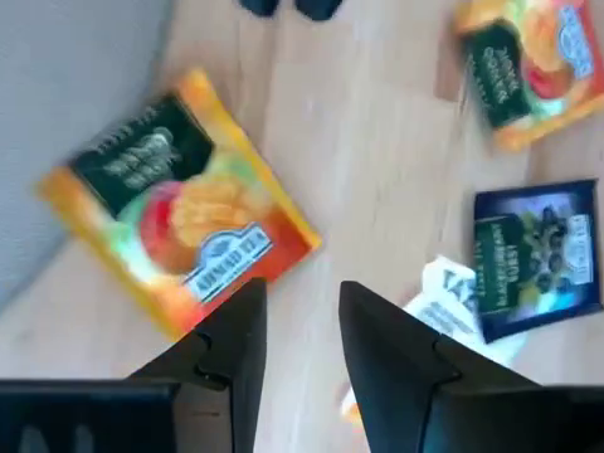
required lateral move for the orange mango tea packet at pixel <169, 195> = left
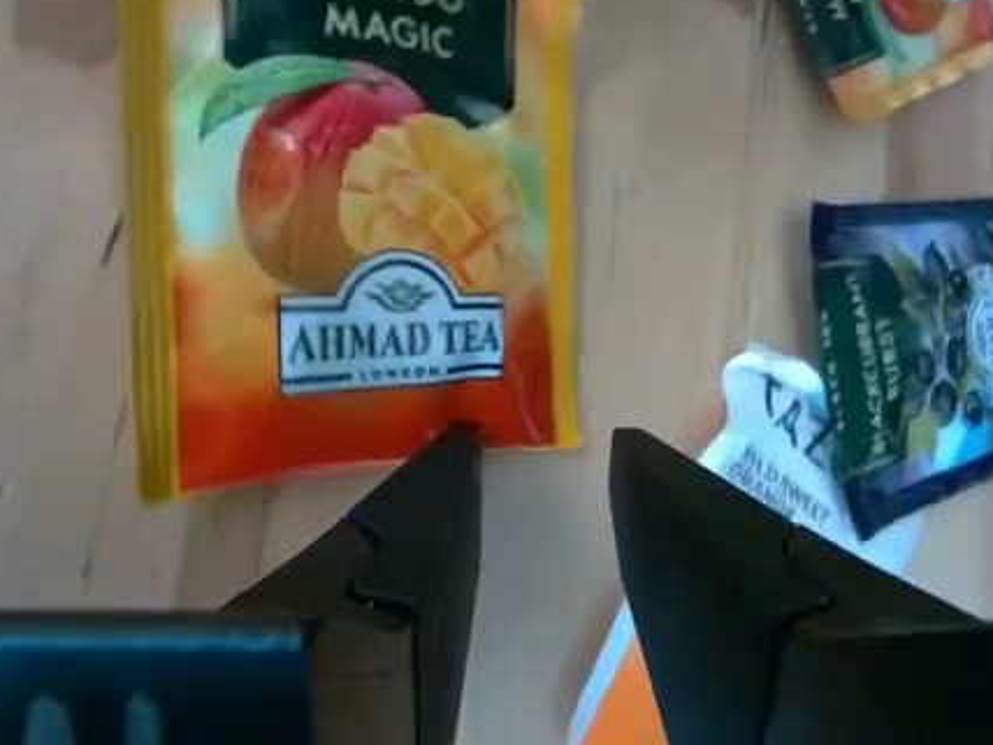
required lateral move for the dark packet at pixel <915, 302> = right
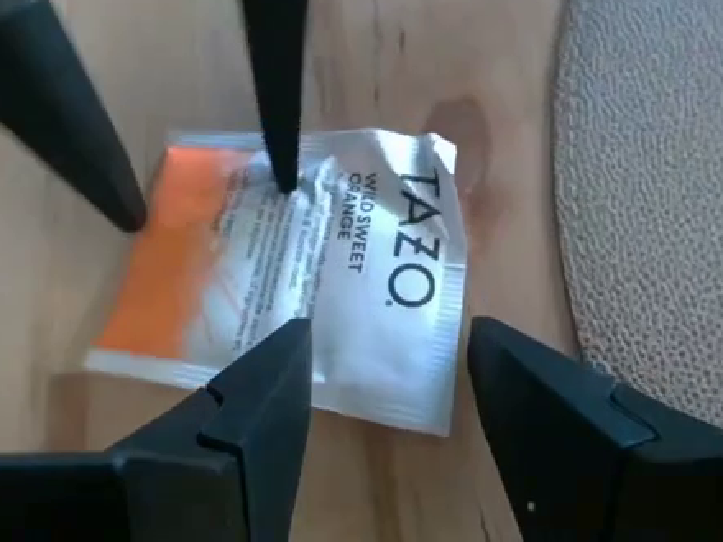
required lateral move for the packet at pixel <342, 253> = left
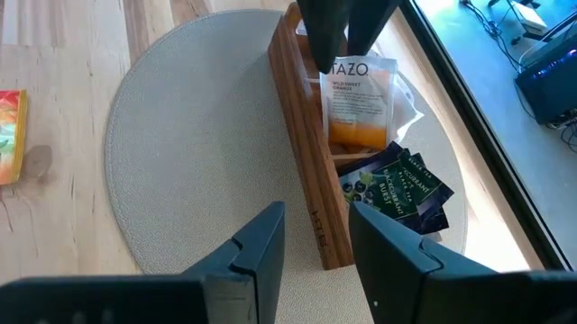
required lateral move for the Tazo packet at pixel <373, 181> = right
